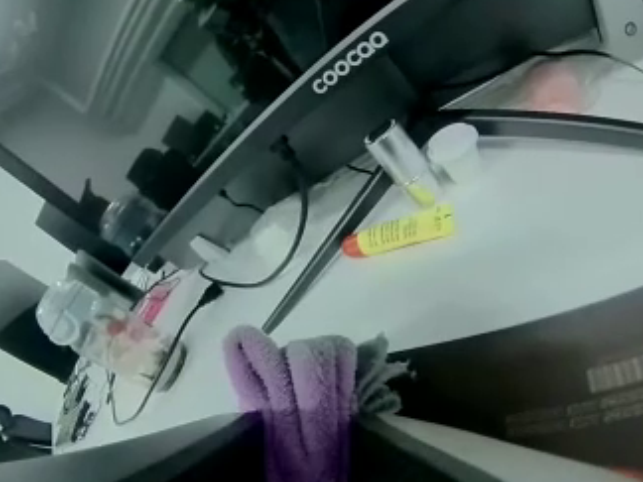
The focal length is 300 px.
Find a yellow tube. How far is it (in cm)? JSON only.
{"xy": [399, 233], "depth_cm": 19.0}
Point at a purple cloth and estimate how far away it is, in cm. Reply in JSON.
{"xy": [298, 401], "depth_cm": 10.1}
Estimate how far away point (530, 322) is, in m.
0.108
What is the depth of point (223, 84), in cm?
14.9
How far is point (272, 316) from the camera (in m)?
0.249
